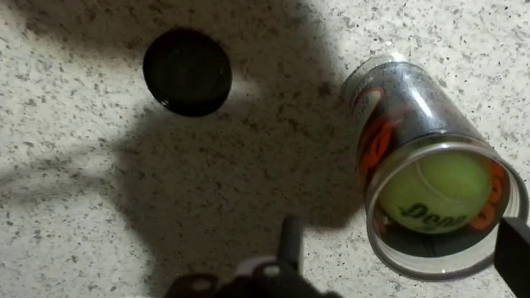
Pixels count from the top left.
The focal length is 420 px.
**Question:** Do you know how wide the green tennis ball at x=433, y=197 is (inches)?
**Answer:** 2.2 inches

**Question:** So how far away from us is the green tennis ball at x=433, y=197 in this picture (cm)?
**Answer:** 21.9 centimeters

